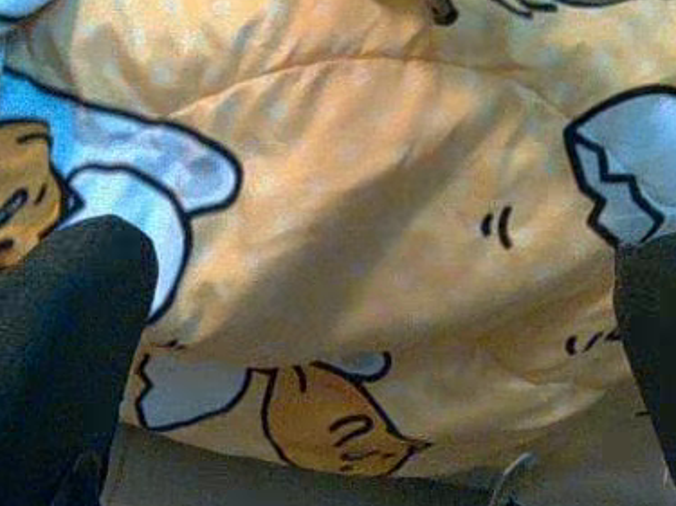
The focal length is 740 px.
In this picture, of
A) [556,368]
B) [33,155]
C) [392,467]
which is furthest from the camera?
[392,467]

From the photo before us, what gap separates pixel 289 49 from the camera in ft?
1.330

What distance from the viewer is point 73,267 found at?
0.080m

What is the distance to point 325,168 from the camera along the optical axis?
40.6 cm

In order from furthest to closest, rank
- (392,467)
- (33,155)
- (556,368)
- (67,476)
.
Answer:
(392,467)
(556,368)
(33,155)
(67,476)

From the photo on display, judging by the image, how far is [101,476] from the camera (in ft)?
0.278

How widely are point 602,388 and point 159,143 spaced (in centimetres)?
35.0

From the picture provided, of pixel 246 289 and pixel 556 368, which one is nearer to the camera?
pixel 246 289

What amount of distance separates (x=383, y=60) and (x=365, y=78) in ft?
0.049

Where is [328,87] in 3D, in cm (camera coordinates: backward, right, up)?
(-40.6, -0.4, 9.3)

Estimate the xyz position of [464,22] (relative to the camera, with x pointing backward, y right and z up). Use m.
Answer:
(-0.413, 0.073, 0.133)

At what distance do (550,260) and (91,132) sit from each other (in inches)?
10.88

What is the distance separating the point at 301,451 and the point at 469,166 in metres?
0.304

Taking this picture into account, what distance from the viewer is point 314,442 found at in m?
0.601

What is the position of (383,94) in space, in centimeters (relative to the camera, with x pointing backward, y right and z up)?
(-40.6, 2.6, 8.9)

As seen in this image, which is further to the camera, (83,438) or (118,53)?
(118,53)

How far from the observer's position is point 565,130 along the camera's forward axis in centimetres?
41.4

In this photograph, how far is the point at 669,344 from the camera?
89mm

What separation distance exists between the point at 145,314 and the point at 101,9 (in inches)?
13.84

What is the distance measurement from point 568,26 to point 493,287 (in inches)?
6.29

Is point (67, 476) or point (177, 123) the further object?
point (177, 123)

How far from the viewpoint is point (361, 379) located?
1.894 ft

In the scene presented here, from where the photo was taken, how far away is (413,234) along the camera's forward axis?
43.2 cm
